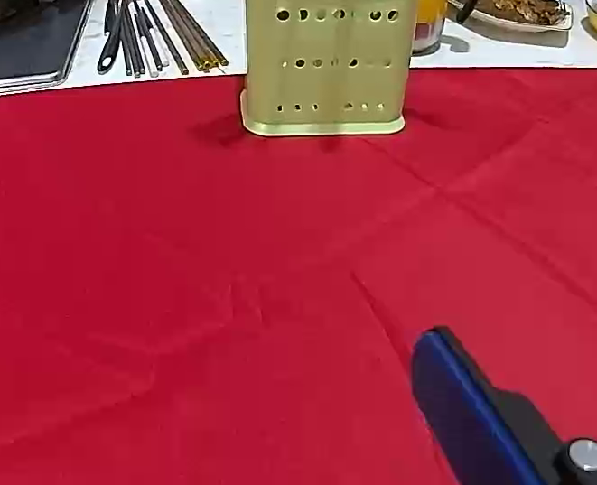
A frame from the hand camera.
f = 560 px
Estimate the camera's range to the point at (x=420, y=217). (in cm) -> About 39.4 centimeters from the camera.
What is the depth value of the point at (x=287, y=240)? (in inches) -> Close to 14.5 inches.
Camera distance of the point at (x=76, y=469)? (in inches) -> 9.5 inches from the camera.
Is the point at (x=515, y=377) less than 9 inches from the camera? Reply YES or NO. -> NO
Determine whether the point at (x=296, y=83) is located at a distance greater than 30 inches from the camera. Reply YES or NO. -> NO
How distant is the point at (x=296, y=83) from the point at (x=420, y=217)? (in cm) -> Roughly 14.1 centimeters.
